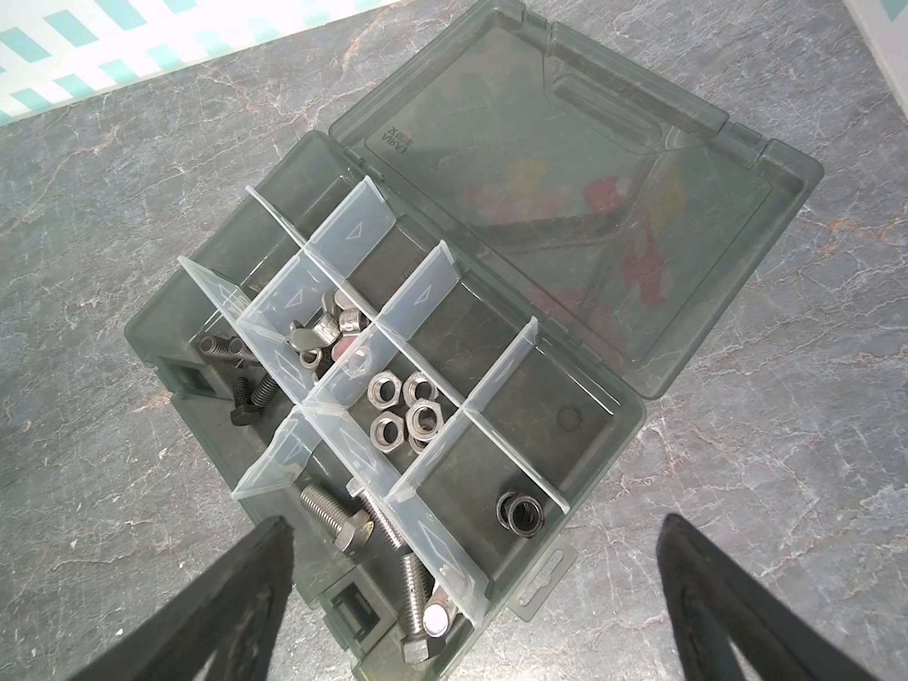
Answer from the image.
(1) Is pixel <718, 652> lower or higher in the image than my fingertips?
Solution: In the image, pixel <718, 652> appears lower than the fingertips.
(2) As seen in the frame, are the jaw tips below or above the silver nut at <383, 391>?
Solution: In the frame, the jaw tips are below the silver nut at <383, 391>.
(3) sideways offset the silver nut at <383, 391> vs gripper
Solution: To line the gripper up with the silver nut at <383, 391>, it needs to move 6.4 cm left.
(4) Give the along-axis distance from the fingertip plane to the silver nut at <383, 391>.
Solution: Counting only the direction the gripper points, the silver nut at <383, 391> is ahead of the jaw tips by 16.7 cm.
